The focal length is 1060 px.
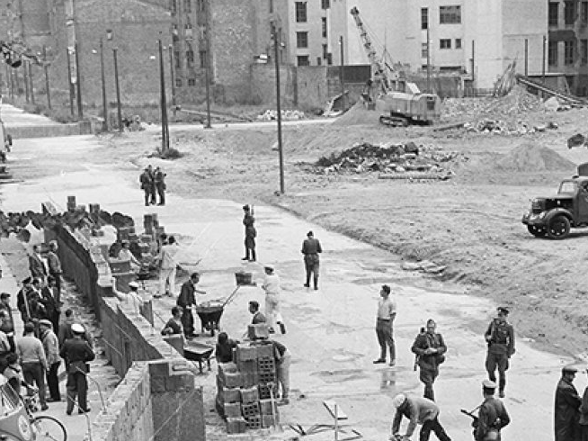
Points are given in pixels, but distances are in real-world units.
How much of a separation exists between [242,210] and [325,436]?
2496cm

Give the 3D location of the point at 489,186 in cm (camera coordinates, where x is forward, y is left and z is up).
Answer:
(4449, -823, 142)

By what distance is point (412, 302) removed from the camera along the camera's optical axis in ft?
81.0

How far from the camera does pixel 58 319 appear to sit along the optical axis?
66.1 feet

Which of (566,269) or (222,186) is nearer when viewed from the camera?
(566,269)

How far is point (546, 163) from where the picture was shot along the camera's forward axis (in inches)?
1931

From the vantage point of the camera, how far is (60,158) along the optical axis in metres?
60.8

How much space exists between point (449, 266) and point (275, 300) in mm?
8126

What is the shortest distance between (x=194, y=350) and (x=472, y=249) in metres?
12.9

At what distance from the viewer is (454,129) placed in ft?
211

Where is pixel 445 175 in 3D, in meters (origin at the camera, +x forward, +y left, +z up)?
(47.25, -6.76, 2.03)

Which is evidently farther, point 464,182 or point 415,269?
point 464,182

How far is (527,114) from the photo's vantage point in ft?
222

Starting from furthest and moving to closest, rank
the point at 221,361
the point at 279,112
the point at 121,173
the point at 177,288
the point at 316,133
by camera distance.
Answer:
the point at 316,133
the point at 121,173
the point at 279,112
the point at 177,288
the point at 221,361

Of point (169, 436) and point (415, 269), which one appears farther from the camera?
point (415, 269)

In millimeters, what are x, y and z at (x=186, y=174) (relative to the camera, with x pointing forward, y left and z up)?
(52152, 5232, 2253)

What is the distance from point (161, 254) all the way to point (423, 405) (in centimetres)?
1270

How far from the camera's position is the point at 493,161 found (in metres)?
50.0

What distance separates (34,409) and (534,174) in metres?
34.9

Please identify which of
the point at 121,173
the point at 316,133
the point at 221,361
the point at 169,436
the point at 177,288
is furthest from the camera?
the point at 316,133

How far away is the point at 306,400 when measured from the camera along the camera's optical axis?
56.9ft

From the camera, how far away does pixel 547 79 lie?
79240 millimetres

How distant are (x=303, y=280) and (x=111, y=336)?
7913mm
